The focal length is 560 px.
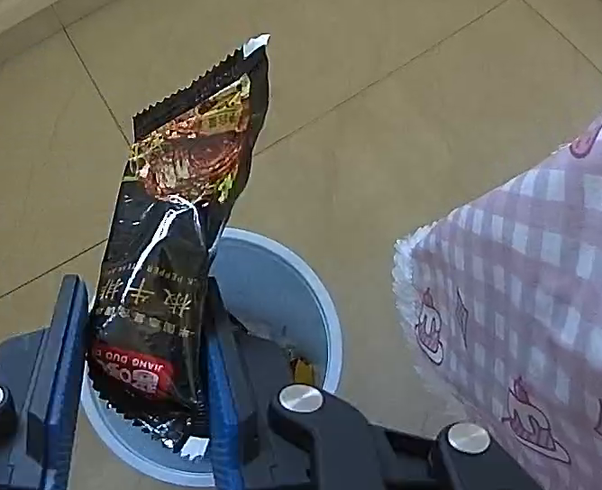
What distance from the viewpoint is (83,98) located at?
919 millimetres

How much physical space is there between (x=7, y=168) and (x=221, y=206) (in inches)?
35.85

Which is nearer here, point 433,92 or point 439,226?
point 439,226

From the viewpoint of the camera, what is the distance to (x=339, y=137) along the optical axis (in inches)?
34.31

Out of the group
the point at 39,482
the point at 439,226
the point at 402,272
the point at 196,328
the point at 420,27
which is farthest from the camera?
the point at 420,27

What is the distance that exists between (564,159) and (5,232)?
33.98 inches

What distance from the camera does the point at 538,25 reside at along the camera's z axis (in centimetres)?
94.0

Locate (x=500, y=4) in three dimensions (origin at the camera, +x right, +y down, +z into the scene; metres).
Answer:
(0.413, -0.428, 0.959)

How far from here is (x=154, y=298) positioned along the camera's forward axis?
0.352ft

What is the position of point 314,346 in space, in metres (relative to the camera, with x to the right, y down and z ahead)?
(0.017, 0.106, 0.578)

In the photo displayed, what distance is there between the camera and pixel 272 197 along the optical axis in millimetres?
839

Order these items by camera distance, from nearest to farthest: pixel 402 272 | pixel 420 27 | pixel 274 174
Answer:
pixel 402 272
pixel 274 174
pixel 420 27

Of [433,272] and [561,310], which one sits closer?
[561,310]

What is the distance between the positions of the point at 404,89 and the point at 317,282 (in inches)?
20.16

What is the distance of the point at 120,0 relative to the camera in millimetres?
1004

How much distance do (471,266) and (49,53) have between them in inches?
38.22

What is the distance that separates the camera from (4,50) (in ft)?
3.06

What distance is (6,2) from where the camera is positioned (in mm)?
846

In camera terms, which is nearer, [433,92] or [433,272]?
[433,272]

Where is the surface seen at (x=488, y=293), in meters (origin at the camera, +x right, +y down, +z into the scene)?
(0.096, 0.026, 0.269)

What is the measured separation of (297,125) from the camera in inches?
34.69

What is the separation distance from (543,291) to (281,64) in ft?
2.62

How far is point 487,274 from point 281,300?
0.35 meters
